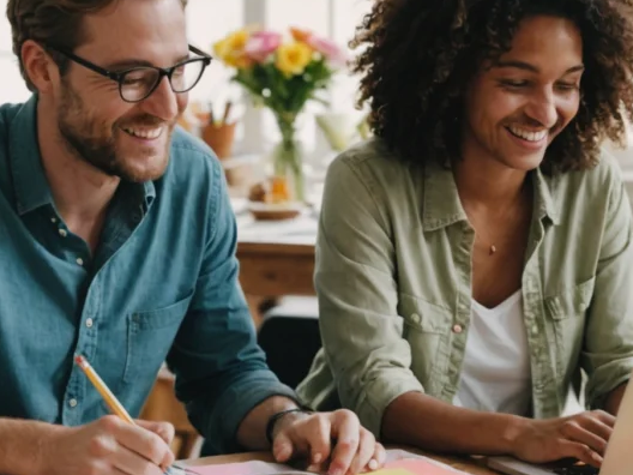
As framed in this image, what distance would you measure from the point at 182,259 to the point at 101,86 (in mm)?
291

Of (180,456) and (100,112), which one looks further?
(180,456)

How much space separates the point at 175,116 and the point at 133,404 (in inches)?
16.3

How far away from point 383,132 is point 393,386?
1.51 feet

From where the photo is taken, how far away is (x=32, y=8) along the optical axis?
1757mm

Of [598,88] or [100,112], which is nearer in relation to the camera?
[100,112]

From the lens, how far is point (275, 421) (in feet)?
5.60

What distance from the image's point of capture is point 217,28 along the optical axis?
4694mm

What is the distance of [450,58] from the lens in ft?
6.63

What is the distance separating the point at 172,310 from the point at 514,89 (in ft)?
1.90

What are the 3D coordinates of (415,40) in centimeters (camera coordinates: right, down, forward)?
(14, -29, 207)

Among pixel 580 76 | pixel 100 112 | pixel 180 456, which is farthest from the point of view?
pixel 180 456

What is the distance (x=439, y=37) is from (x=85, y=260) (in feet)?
2.04

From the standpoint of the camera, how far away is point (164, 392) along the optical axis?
356cm

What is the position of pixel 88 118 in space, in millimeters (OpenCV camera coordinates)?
(-283, -148, 1732)

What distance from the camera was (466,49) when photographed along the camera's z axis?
2.02 m

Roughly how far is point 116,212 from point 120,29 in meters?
0.25

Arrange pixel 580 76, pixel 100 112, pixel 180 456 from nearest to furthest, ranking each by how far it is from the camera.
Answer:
pixel 100 112 < pixel 580 76 < pixel 180 456

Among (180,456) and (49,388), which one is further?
(180,456)

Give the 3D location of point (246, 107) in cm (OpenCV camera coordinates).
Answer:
(-23, -43, 469)

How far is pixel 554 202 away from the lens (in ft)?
6.76

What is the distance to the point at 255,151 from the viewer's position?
4739 mm

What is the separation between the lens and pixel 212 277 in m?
1.94
